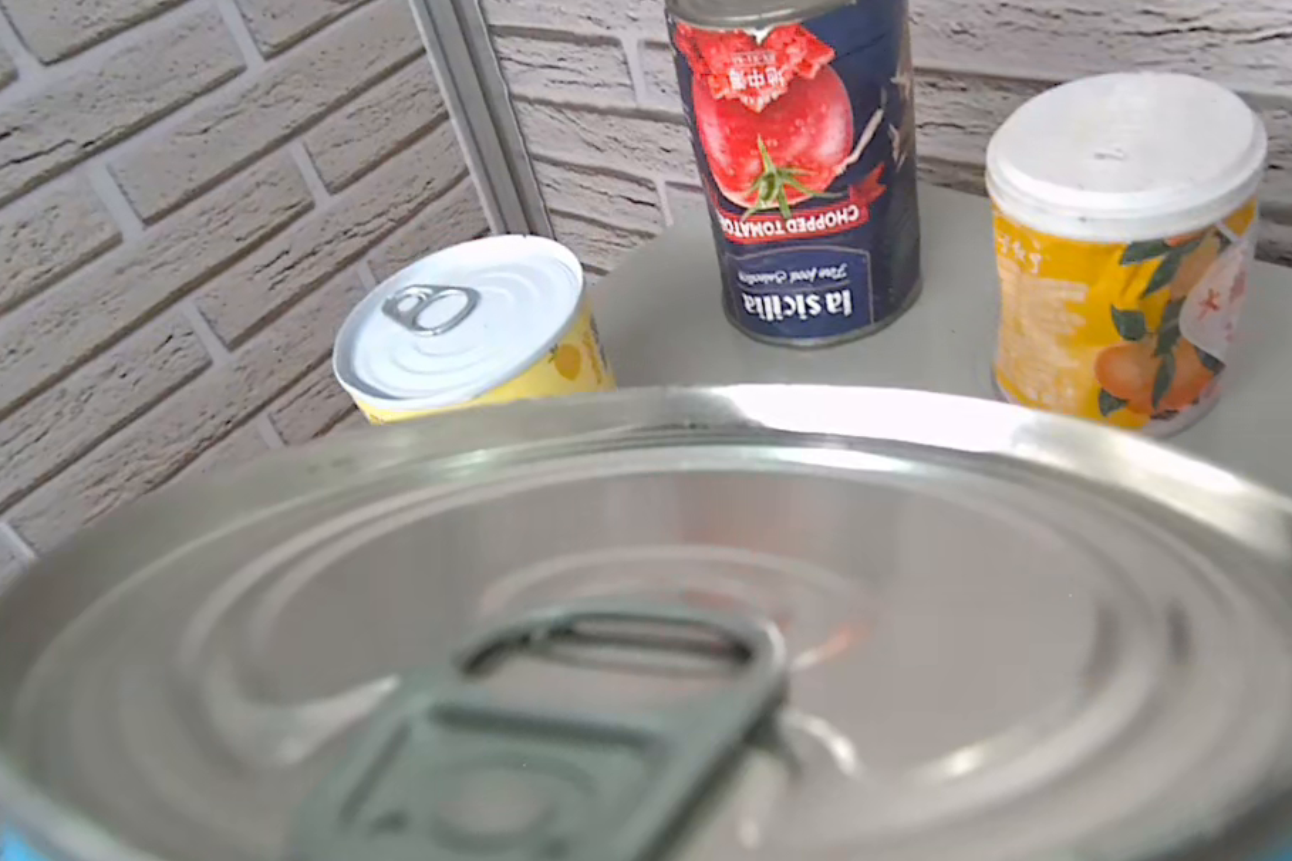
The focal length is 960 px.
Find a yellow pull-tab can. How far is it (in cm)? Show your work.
Pixel: (471, 327)
Edge pixels: (334, 345), (587, 306)
Apparent size = √((587 − 334)² + (345 − 306)²) = 256 px
Physical size ≈ 7.8 cm
Depth = focal length × physical size ÷ apparent size = 960 × 7.8 ÷ 256 = 29.2 cm
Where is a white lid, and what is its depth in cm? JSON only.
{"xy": [1127, 144], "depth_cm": 24.4}
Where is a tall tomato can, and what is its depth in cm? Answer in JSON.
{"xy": [793, 135], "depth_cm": 28.6}
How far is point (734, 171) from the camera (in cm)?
30.1
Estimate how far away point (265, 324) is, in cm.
67.0
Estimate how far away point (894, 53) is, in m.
0.284
